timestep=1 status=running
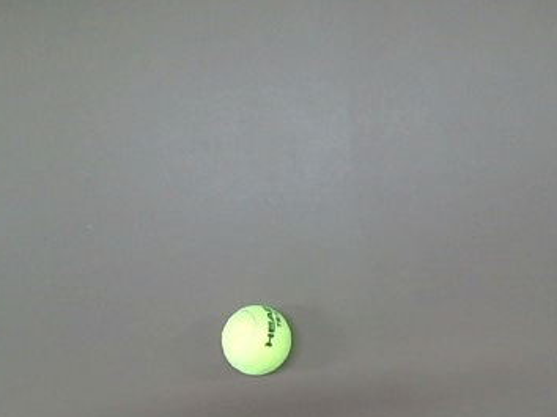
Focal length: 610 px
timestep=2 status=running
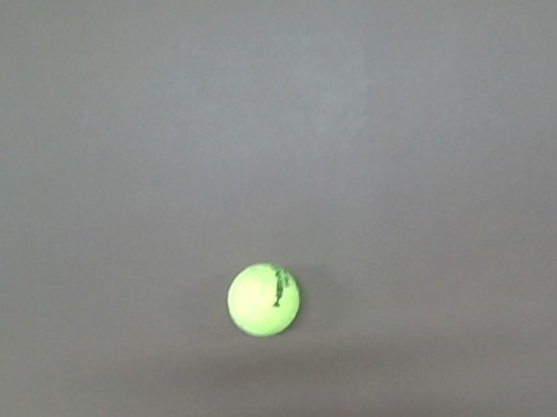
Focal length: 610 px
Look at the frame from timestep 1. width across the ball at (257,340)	7 centimeters
